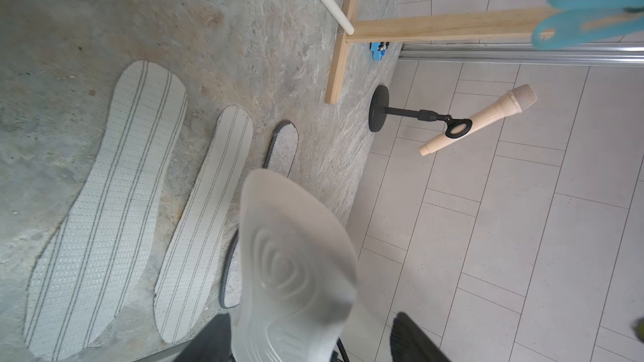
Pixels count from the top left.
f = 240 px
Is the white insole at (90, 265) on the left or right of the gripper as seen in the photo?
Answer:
That's left.
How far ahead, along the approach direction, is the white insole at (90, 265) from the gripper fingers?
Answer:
Roughly 0.078 m.
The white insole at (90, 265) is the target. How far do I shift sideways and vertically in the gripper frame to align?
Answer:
The gripper should go 0.170 m left and 0.049 m down.
